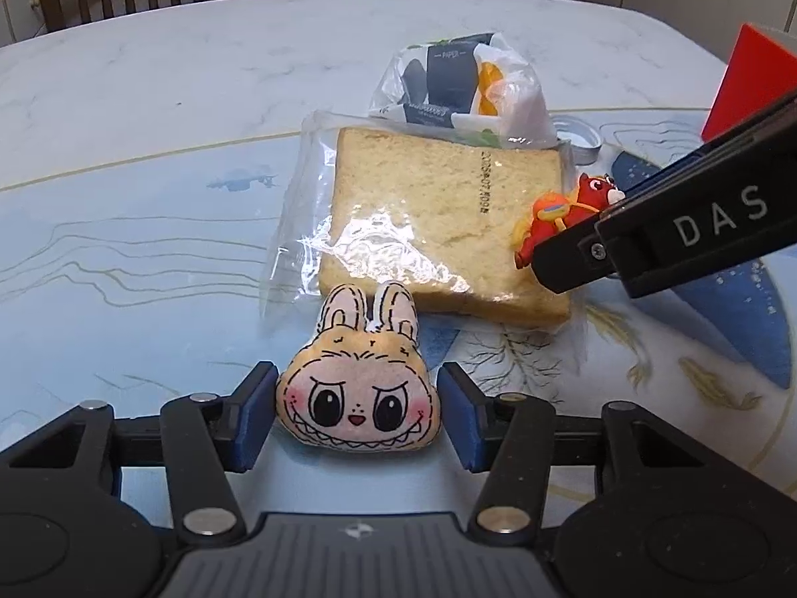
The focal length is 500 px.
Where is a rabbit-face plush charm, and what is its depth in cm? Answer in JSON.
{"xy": [359, 388], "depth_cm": 14.1}
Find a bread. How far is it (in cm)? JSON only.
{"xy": [444, 215], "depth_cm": 19.5}
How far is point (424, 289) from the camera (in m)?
0.18
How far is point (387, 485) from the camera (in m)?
0.15
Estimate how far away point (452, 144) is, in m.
0.21
